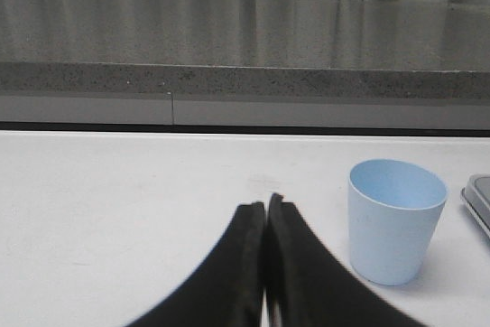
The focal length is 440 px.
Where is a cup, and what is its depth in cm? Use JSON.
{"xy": [395, 219], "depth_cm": 32.1}
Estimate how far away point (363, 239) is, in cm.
35.0
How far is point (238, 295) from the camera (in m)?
0.07
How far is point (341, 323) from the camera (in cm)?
6.5
